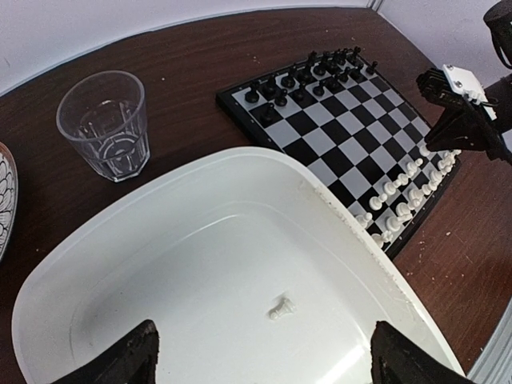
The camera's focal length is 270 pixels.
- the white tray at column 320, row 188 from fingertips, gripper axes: right: 1.7 inches; up: 0.4 inches; forward: 5.1 inches
